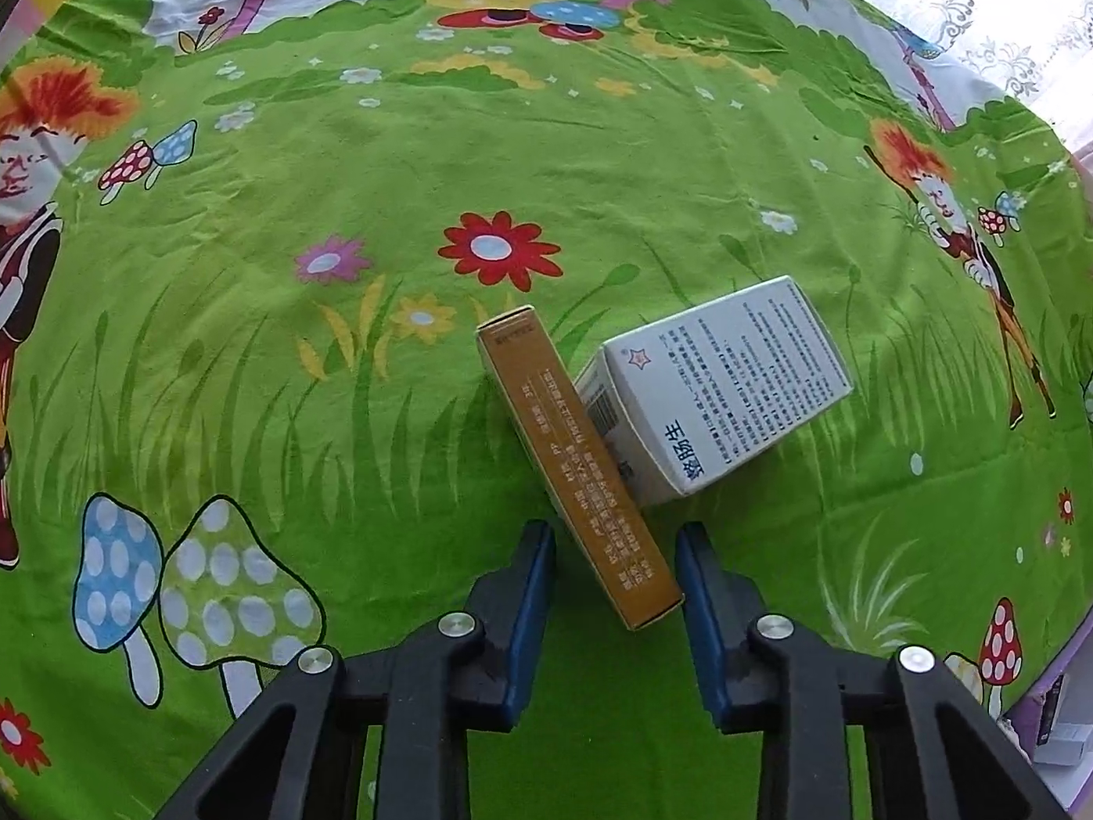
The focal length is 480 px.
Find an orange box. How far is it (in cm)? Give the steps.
Position in the image: (566, 447)
Edge pixels: (499, 317), (655, 620)
Apparent size = sqrt((655 - 499)**2 + (620 - 317)**2) = 341 px
Physical size ~ 7.9 cm
Depth = focal length * physical size / apparent size = 480 * 7.9 / 341 = 11.1 cm
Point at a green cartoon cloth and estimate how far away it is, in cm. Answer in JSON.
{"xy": [300, 132], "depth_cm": 14.5}
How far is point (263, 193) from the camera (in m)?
0.132
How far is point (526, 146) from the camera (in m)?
0.173
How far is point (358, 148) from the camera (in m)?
0.150
